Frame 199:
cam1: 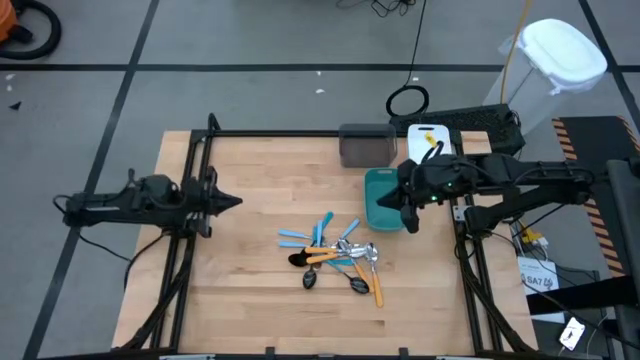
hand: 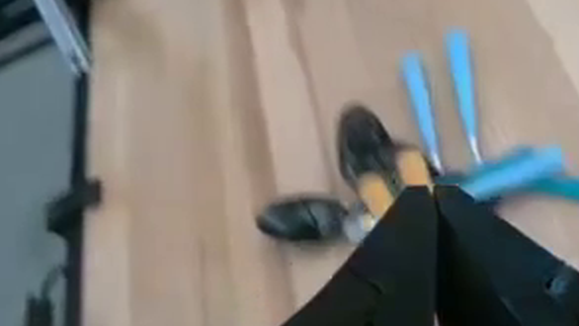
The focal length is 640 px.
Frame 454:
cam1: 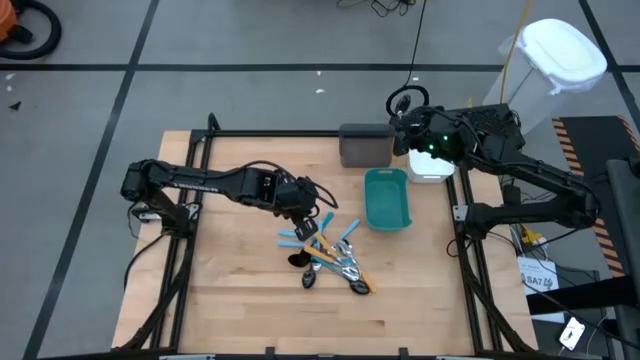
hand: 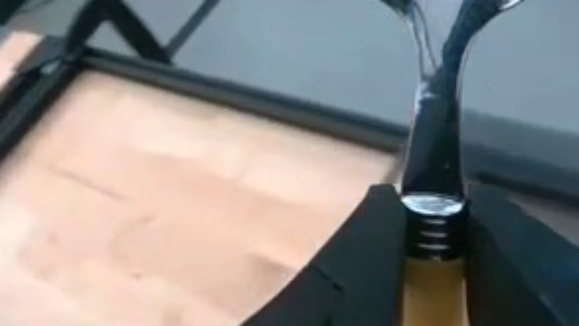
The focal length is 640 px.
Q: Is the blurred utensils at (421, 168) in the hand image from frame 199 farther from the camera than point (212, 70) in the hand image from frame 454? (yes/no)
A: No
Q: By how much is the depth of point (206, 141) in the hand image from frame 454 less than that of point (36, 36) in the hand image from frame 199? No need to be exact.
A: 171 mm
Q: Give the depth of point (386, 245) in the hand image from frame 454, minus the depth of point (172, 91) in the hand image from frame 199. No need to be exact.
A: -534 mm
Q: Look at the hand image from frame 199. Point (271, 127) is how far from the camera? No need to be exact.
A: 543 mm
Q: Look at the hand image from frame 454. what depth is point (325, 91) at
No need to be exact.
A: 1804 mm
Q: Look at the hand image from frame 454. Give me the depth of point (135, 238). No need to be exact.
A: 572 mm
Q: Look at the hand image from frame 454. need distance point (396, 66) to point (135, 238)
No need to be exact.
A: 1290 mm
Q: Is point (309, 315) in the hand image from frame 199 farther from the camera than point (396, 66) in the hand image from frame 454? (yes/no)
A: No
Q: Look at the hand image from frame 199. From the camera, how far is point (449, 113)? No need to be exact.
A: 470 mm
